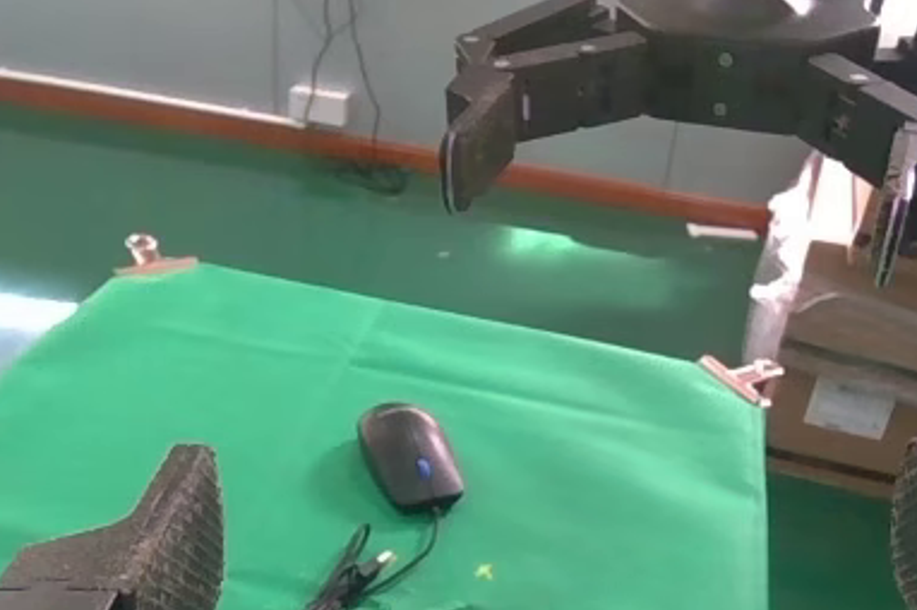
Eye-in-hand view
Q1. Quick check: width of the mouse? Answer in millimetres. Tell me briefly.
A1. I'd say 57 mm.

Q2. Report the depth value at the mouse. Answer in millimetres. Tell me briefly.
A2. 695 mm.

